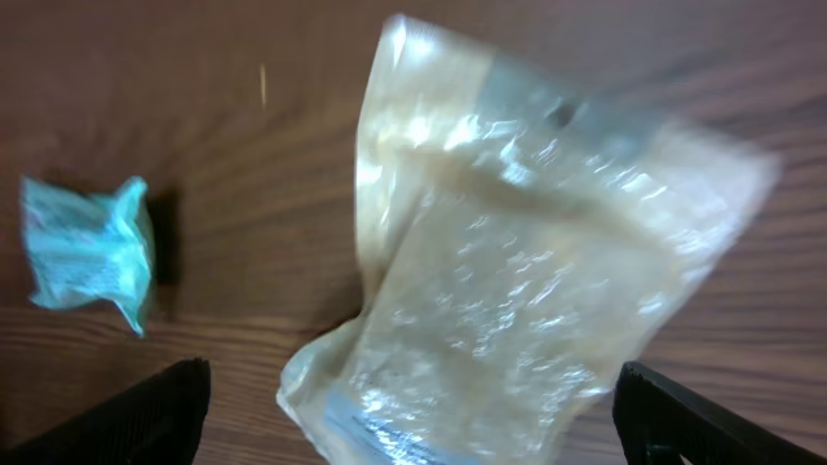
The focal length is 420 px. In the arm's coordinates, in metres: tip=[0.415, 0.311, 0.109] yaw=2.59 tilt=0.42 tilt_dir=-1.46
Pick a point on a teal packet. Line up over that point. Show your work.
Teal packet: at (87, 231)
Where the gripper would land: (471, 283)
Gap right in the picture ≈ -0.207 m
Gap up in the picture ≈ 0.020 m
Picture right, in the arm's axes = (cos(yaw), sin(yaw)) = (cos(2.59), sin(2.59)) = (-0.852, 0.524)
Picture up, in the arm's axes = (-sin(yaw), cos(yaw)) = (-0.524, -0.852)
Move = gap right × picture right + gap up × picture up = -0.207 × (-0.852, 0.524) + 0.020 × (-0.524, -0.852) = (0.166, -0.126) m
Goal = tip + move = (0.415, 0.311) + (0.166, -0.126) = (0.581, 0.185) m
Distance to move = √(0.166² + (-0.126)²) = 0.208 m
Lined up already (within 0.02 m)? 0.208 ≥ 0.02, so no
